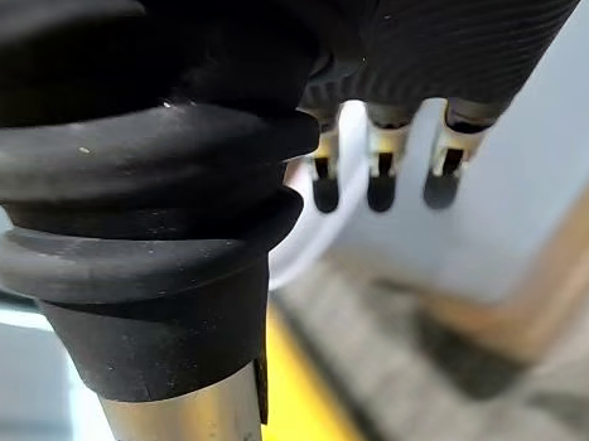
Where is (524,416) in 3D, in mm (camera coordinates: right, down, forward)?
(324, 277, 493)

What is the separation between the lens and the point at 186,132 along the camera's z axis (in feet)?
0.167

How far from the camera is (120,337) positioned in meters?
0.066

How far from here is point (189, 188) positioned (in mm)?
54

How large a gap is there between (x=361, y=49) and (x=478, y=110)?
0.187 feet

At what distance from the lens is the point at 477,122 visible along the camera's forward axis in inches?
4.80

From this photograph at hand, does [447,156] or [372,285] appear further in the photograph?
[372,285]

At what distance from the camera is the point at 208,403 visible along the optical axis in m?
0.078

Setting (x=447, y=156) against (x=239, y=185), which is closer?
(x=239, y=185)

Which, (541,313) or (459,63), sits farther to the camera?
(541,313)

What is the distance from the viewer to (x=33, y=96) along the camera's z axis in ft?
0.161

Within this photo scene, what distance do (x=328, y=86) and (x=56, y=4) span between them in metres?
0.065

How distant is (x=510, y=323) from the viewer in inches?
19.27

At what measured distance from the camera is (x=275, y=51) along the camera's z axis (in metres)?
0.056

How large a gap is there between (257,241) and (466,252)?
332 mm

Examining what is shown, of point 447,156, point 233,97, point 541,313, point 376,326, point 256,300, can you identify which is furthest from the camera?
point 376,326

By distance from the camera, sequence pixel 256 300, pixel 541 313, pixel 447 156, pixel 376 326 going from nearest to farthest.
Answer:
1. pixel 256 300
2. pixel 447 156
3. pixel 541 313
4. pixel 376 326

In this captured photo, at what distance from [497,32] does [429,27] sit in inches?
0.60

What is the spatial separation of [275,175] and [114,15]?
0.031 m

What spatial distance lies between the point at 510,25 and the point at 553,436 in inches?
23.08

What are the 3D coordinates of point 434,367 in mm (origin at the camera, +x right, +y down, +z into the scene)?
(240, 252, 618)

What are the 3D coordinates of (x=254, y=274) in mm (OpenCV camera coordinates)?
(-8, 10, 74)

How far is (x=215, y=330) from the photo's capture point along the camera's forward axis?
72 millimetres
